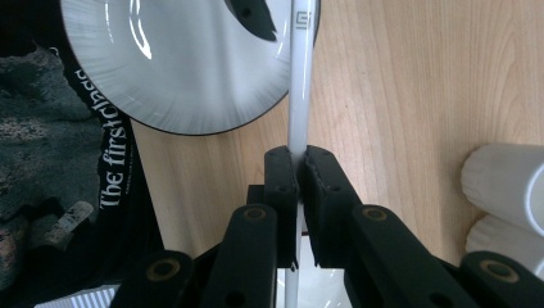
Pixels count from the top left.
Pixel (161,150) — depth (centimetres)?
24.3 centimetres
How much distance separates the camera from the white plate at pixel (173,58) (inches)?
8.7 inches
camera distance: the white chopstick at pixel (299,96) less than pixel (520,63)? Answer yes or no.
Yes
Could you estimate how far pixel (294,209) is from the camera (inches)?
3.1 inches
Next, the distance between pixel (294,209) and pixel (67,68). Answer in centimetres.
28.2 centimetres
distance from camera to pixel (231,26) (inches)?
8.5 inches
